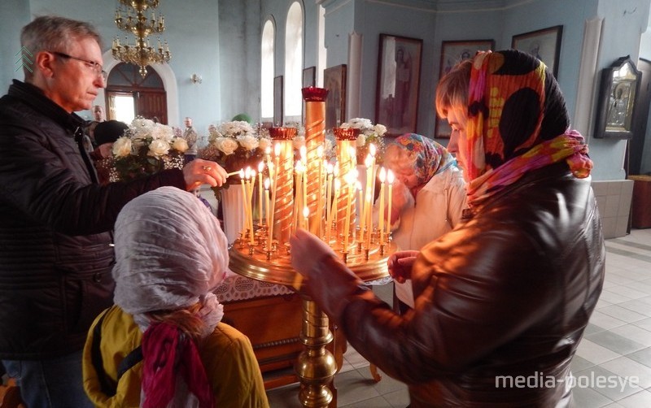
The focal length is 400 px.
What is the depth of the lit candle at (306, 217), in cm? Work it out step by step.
Endpoints: (306, 204), (306, 230)
Real size ≈ 7.9 cm
Size in the image = 230 − 204 = 26 px
Distance from the camera = focal length × real size ÷ size in the image = 400 × 7.9 ÷ 26 = 121.5 cm
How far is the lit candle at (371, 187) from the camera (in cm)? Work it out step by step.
Endpoints: (372, 143), (370, 243)
Real size ≈ 34.5 cm
Size in the image = √((372 − 370)² + (243 − 143)²) = 100 px
Distance from the camera = focal length × real size ÷ size in the image = 400 × 34.5 ÷ 100 = 138.0 cm
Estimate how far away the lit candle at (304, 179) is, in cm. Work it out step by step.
Endpoints: (304, 145), (305, 217)
Real size ≈ 23.6 cm
Size in the image = √((305 − 304)² + (217 − 145)²) = 72 px
Distance from the camera = focal length × real size ÷ size in the image = 400 × 23.6 ÷ 72 = 131.1 cm
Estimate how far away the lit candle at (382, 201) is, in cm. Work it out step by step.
Endpoints: (382, 167), (381, 245)
Real size ≈ 26.9 cm
Size in the image = √((382 − 381)² + (245 − 167)²) = 78 px
Distance from the camera = focal length × real size ÷ size in the image = 400 × 26.9 ÷ 78 = 137.9 cm
